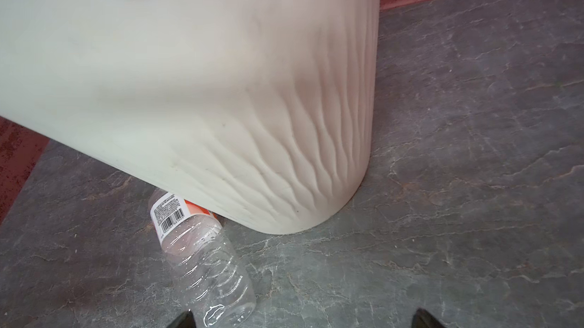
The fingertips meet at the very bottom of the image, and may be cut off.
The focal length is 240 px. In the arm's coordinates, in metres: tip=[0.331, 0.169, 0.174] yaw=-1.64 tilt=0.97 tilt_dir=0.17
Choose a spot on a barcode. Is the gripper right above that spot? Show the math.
Barcode: at (176, 215)
Spot straight below the gripper: (352, 320)
Offset right in the image ≈ -0.175 m
Offset up in the image ≈ 0.098 m
Image right, in the arm's axes = (cos(yaw), sin(yaw)) = (cos(-1.64), sin(-1.64)) = (-0.069, -0.998)
Image up, in the arm's axes = (-sin(yaw), cos(yaw)) = (0.998, -0.069)
Move = offset right * image right + offset up * image up = -0.175 * (-0.069, -0.998) + 0.098 * (0.998, -0.069) = (0.110, 0.168) m
Target = tip + move = (0.331, 0.169) + (0.110, 0.168) = (0.441, 0.337) m
Length of the move = sqrt(0.110^2 + 0.168^2) = 0.201 m
Lined up (within 0.02 m)? 0.201 >= 0.02, so no
